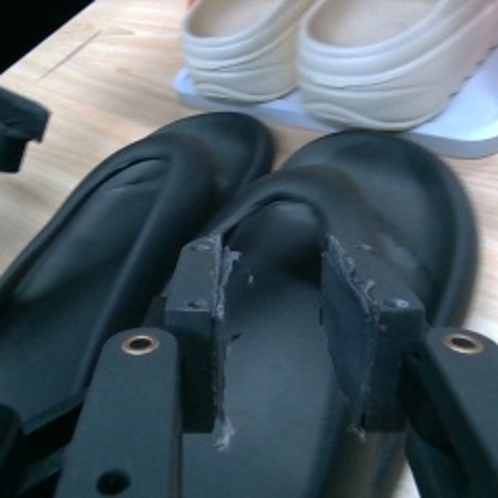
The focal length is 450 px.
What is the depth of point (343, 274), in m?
0.09
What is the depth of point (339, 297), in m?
0.09
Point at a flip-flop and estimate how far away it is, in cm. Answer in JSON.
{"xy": [335, 254], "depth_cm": 9.5}
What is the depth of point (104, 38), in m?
0.47
